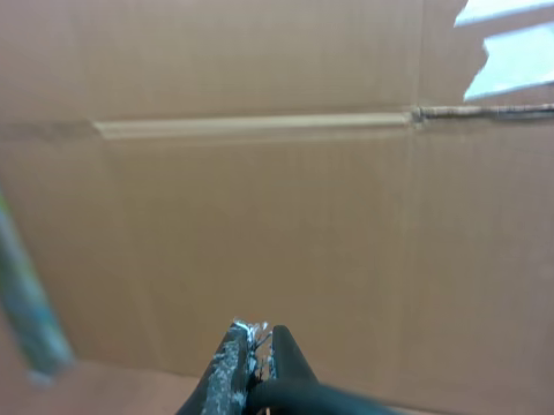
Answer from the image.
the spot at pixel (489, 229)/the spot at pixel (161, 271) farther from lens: spot at pixel (161, 271)
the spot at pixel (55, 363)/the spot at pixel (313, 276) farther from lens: spot at pixel (55, 363)
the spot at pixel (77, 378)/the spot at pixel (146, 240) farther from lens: spot at pixel (77, 378)
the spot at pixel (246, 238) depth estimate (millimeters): 489
